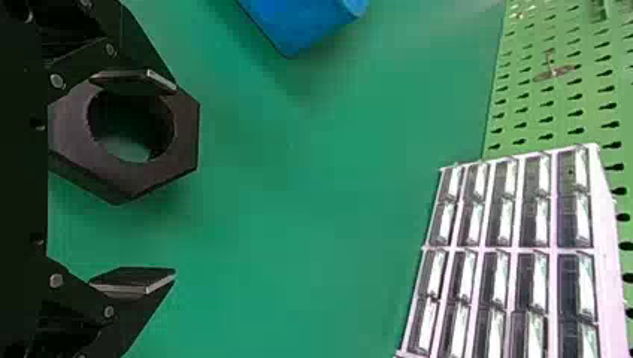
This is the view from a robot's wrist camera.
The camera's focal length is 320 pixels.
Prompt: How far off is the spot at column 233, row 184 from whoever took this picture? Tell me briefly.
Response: It's about 29.9 centimeters away.

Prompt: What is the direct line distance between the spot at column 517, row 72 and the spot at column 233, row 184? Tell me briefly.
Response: They're about 85.2 centimeters apart.

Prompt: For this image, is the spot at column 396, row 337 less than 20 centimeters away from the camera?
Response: no

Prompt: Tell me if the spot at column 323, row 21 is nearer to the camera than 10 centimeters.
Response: no

